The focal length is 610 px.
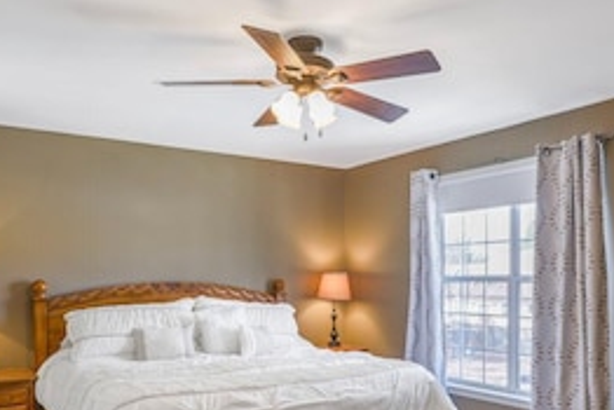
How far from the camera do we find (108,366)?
155 inches

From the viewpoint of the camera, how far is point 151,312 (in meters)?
4.79

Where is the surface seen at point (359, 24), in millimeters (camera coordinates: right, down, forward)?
(247, -784, 2859)

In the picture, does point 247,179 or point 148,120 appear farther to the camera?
point 247,179

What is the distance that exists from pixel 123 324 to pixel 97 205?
3.36 feet

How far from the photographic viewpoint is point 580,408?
368 cm

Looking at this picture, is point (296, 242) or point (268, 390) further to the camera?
point (296, 242)

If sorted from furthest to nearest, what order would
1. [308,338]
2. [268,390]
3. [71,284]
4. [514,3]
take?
[308,338] > [71,284] > [268,390] > [514,3]

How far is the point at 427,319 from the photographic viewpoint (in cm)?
505

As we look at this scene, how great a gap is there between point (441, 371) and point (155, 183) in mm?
2863

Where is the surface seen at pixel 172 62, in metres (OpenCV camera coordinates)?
(-0.69, -0.72, 3.40)

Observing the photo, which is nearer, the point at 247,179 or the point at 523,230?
the point at 523,230

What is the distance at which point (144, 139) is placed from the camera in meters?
5.22

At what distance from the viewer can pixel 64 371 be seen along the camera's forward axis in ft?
13.1

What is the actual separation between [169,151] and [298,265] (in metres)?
1.57

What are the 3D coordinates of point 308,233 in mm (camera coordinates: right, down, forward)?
(29, 303, 5981)

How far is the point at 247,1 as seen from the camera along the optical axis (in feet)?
8.72

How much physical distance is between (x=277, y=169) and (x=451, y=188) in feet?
5.57

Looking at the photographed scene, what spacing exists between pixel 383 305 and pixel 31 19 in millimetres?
3731

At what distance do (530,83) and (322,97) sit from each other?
1.42 metres

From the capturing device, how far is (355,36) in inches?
118

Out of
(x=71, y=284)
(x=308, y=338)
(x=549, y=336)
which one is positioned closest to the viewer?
(x=549, y=336)

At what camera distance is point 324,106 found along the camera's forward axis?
2.98 m
